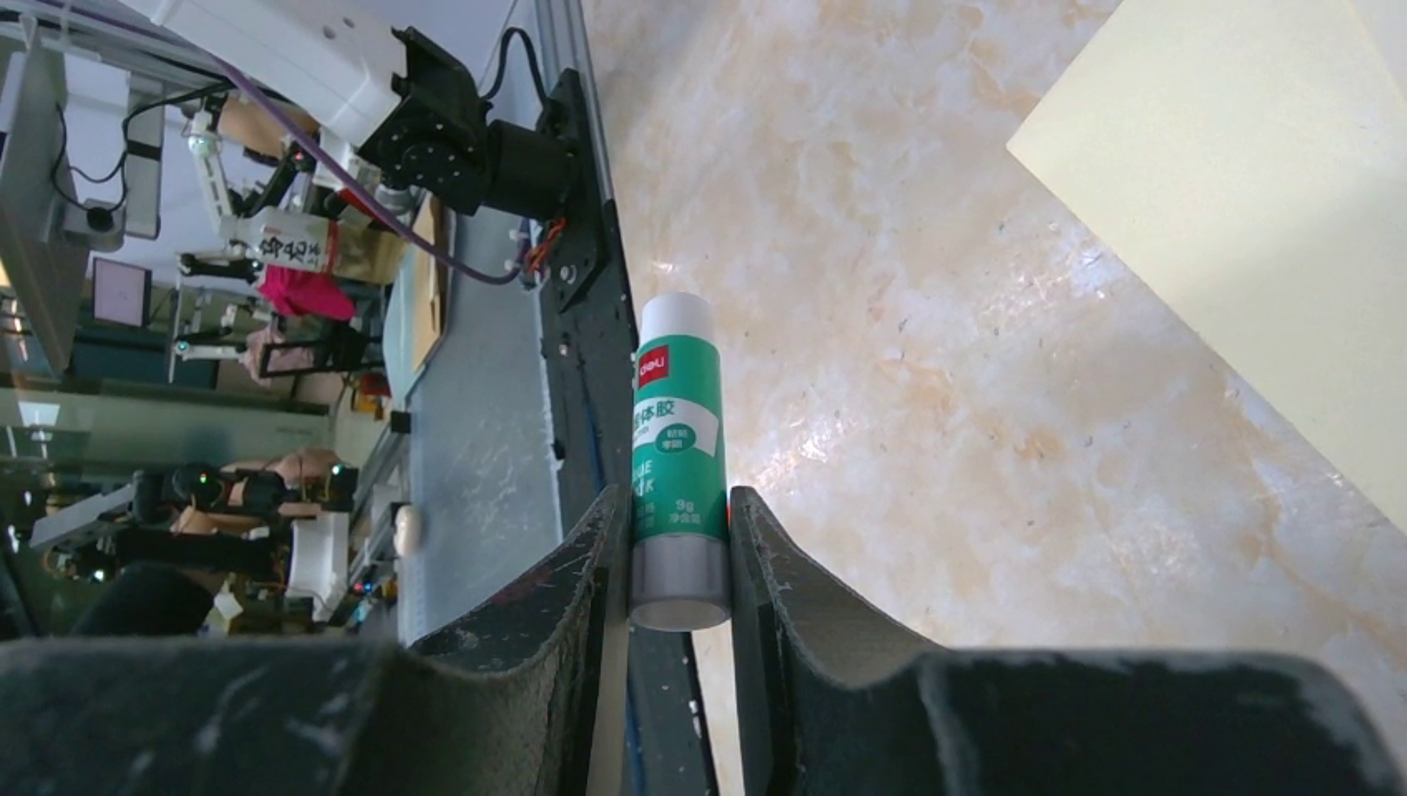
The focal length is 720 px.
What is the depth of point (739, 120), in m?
0.378
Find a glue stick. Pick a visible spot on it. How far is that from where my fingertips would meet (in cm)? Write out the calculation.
Where the fingertips would meet: pixel (684, 502), depth ≈ 14.9 cm
Glue stick: pixel (681, 597), depth ≈ 12.5 cm
Ahead = object depth - fingertip depth = 12.5 - 14.9 = -2.4 cm
Right of the fingertips ≈ 0.0 cm
Down from the fingertips ≈ 1.3 cm
Total distance = √(ahead² + right² + down²) = √((-2.4)² + 0.0² + 1.3²) = 2.7 cm
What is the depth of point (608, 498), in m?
0.133
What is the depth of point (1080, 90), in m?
0.220
